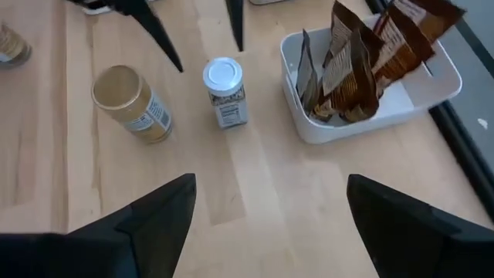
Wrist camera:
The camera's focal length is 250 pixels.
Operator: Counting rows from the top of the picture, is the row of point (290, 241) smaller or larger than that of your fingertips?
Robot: larger
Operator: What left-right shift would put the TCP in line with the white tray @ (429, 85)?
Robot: 232 mm to the right
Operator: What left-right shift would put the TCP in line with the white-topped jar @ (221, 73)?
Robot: 40 mm to the left
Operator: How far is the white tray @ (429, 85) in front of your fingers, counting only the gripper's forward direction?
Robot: 240 mm
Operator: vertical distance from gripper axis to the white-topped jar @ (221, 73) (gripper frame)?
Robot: 28 mm up
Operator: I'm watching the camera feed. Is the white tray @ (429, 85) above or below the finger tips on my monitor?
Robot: above
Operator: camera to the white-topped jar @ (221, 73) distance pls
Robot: 278 mm
